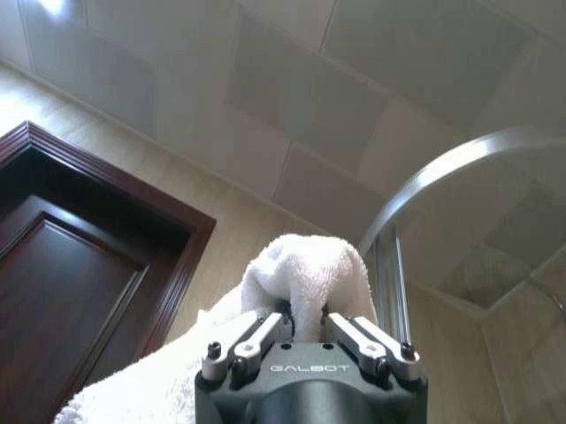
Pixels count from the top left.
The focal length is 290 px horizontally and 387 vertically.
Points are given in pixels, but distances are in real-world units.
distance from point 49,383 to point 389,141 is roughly 1.24m
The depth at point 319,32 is 0.96m.
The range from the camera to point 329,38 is 0.96m.
